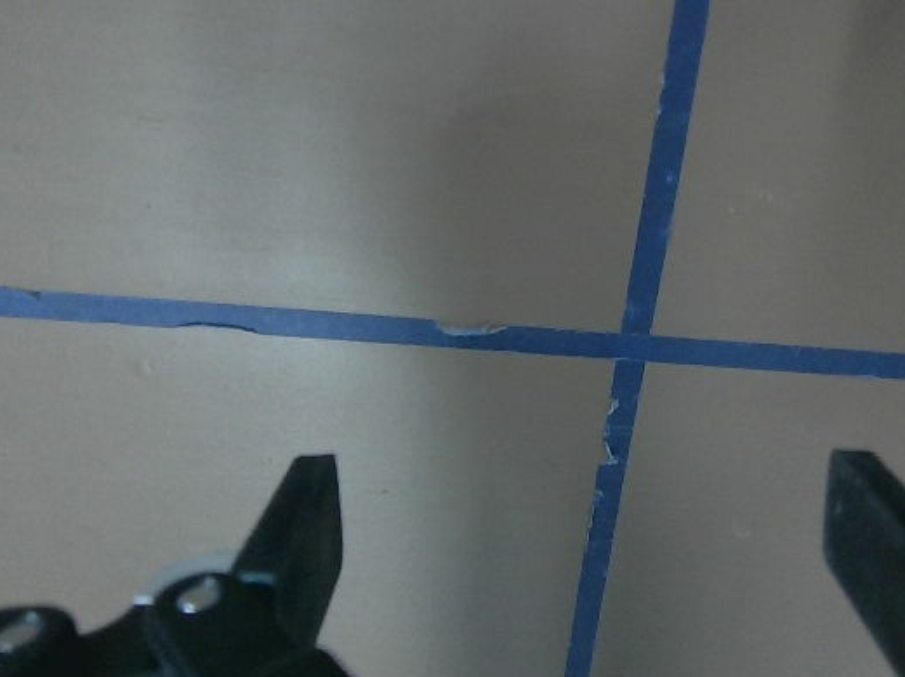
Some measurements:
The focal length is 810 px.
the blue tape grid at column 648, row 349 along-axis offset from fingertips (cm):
11
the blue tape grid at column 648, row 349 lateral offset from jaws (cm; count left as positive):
-3
